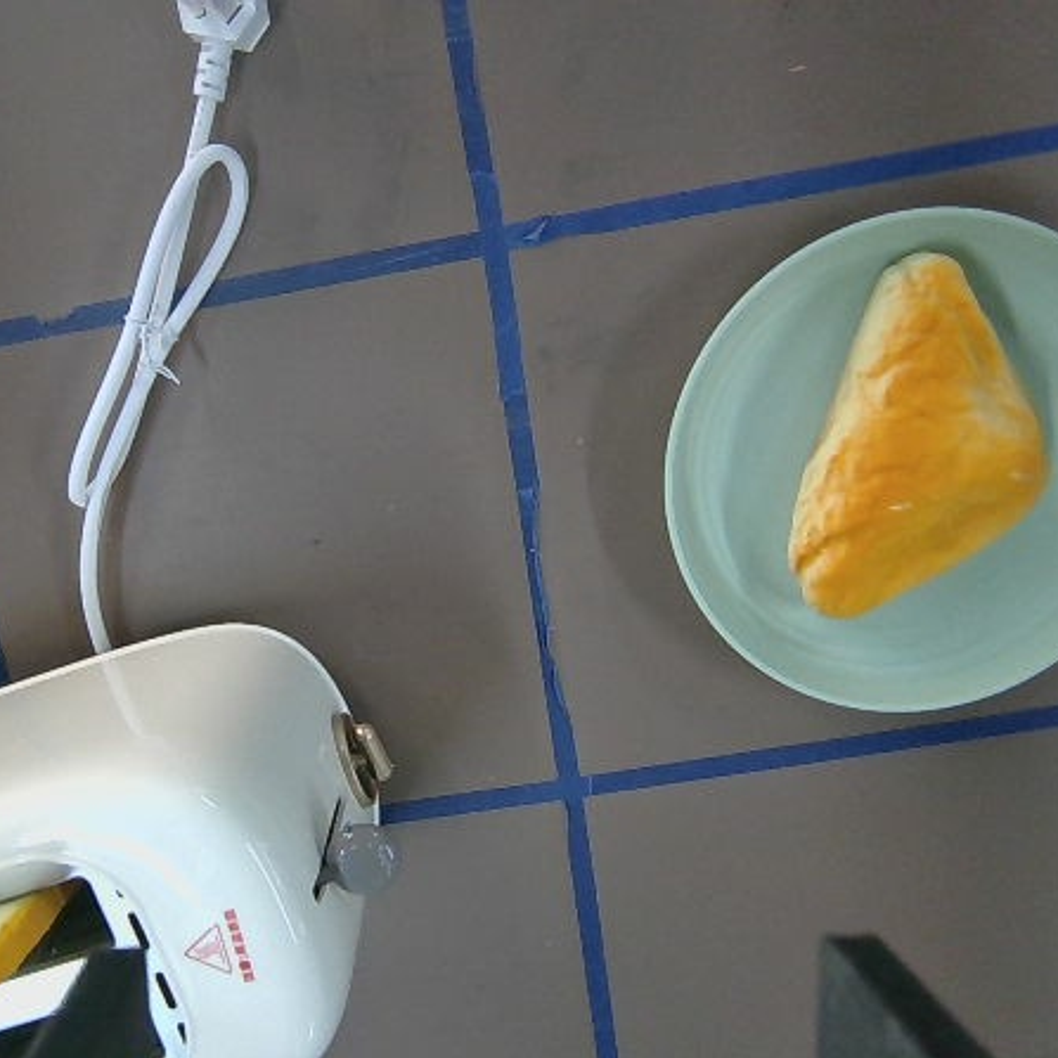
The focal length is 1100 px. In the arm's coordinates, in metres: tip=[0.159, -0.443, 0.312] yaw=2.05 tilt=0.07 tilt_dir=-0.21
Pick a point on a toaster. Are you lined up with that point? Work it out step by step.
Toaster: at (188, 779)
Where the gripper would land: (457, 579)
Error right in the image ≈ -0.083 m
Error up in the image ≈ -0.034 m
Image right, in the arm's axes = (cos(yaw), sin(yaw)) = (cos(2.05), sin(2.05)) = (-0.461, 0.887)
Image up, in the arm's axes = (-sin(yaw), cos(yaw)) = (-0.887, -0.461)
Move = error right · image right + error up · image up = -0.083 · (-0.461, 0.887) + (-0.034) · (-0.887, -0.461) = (0.068, -0.058) m
Target = tip + move = (0.159, -0.443) + (0.068, -0.058) = (0.227, -0.501) m
Distance to move = √(0.068² + (-0.058)²) = 0.089 m
Lined up (within 0.02 m)? 0.089 ≥ 0.02, so no
